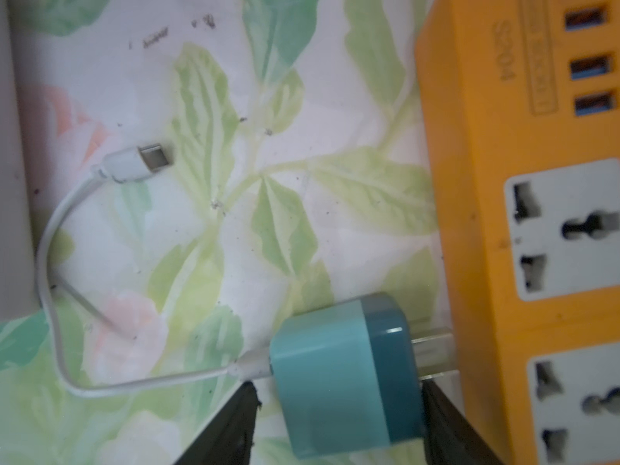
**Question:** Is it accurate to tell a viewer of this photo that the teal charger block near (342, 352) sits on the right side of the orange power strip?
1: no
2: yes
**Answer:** 1

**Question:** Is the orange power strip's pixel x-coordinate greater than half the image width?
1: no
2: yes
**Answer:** 2

